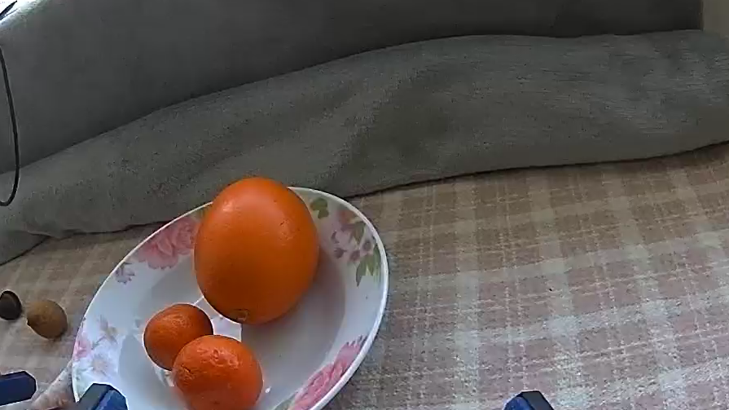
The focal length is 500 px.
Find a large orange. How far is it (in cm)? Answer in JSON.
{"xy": [256, 243], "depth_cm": 23.4}
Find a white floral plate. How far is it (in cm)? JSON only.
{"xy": [309, 350], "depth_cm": 24.0}
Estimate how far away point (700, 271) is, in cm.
20.1
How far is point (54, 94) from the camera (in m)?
0.366
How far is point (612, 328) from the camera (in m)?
0.203
